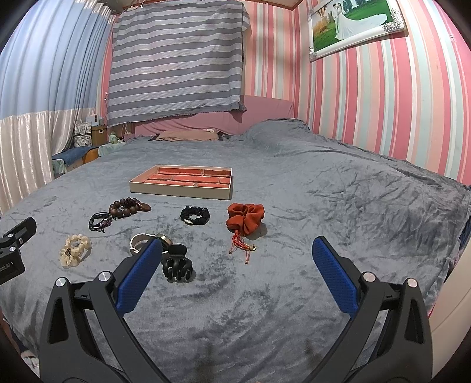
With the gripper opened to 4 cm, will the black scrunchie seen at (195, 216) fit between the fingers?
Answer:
No
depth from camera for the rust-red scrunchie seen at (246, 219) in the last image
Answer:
Roughly 35.9 cm
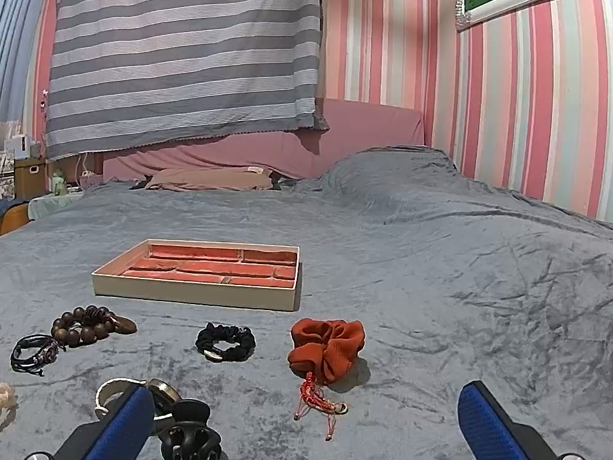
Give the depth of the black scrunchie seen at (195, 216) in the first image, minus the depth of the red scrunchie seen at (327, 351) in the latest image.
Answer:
7.0 cm
